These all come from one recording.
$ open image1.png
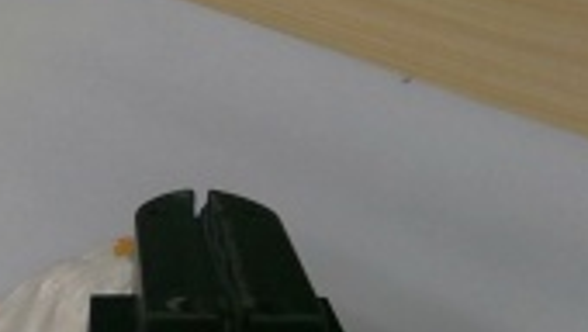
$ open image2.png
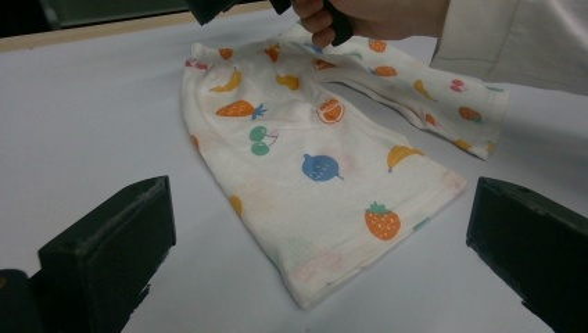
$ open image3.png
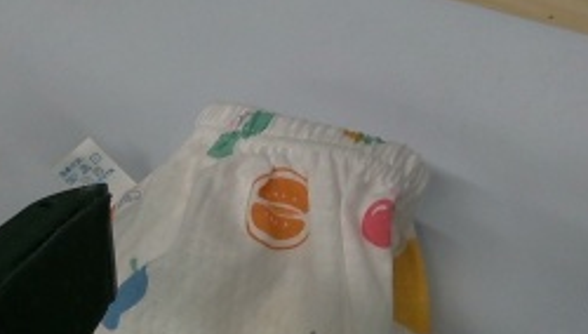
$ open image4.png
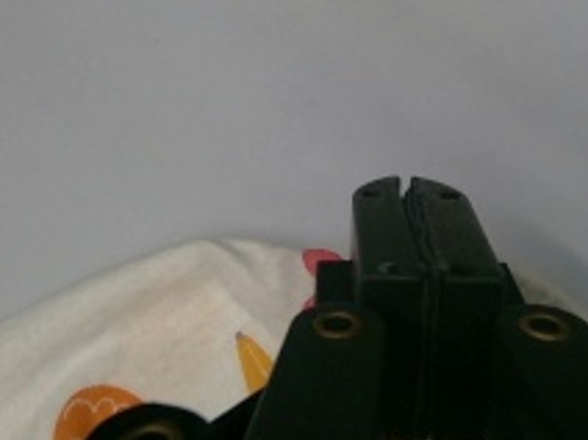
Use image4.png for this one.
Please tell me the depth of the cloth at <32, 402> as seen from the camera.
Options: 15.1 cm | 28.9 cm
15.1 cm
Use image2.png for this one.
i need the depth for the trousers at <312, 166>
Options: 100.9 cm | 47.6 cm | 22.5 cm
22.5 cm
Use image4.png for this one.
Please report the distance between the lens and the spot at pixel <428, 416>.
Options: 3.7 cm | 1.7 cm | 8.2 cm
8.2 cm
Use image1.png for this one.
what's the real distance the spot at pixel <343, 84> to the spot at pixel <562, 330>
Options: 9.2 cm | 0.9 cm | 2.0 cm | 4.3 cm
9.2 cm
